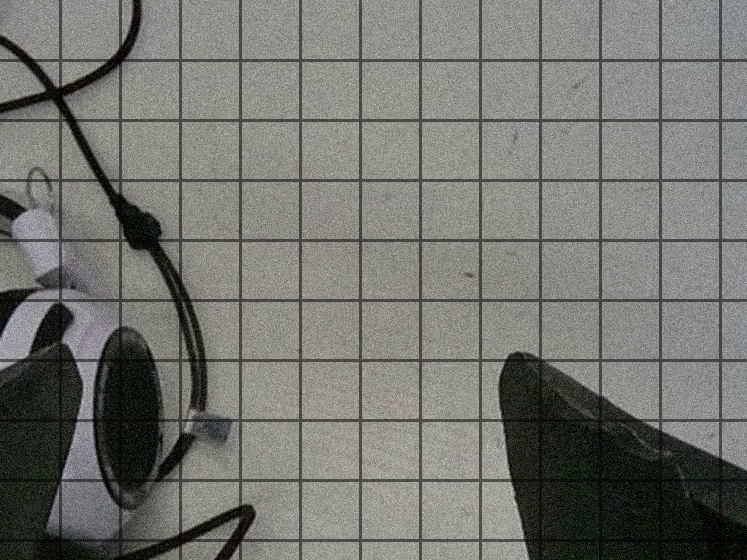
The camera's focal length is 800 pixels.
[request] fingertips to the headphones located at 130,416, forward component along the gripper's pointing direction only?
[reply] The headphones located at 130,416 are 62mm ahead.
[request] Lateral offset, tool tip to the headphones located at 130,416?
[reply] 63mm to the left to line up with the headphones located at 130,416.
